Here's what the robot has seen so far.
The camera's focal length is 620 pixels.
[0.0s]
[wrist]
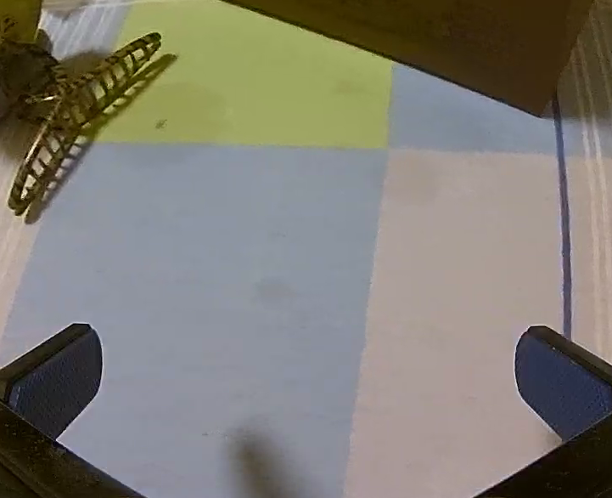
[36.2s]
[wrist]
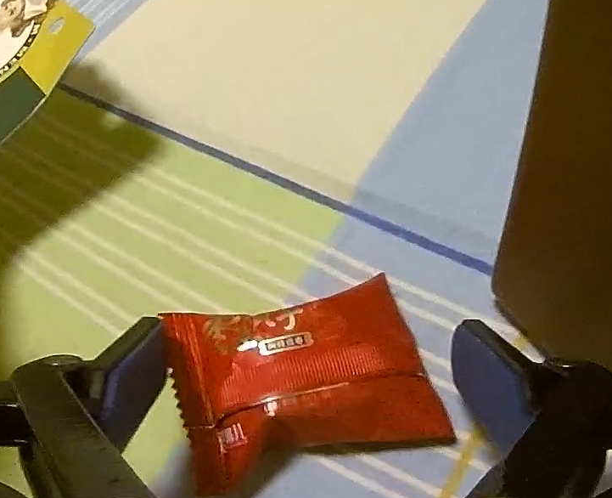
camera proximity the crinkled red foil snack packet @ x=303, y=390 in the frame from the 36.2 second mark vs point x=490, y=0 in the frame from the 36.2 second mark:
the crinkled red foil snack packet @ x=303, y=390 in the frame from the 36.2 second mark
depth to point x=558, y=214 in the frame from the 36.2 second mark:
0.13 m
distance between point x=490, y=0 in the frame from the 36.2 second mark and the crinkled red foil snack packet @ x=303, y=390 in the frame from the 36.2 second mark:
0.19 m
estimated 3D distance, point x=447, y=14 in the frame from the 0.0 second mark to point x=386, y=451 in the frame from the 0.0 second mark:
0.17 m
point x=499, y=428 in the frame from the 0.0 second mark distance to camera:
0.20 m
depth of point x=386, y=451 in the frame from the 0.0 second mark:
0.21 m
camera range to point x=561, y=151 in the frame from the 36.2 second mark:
0.11 m
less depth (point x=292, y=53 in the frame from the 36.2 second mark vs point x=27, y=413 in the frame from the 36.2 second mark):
point x=27, y=413 in the frame from the 36.2 second mark
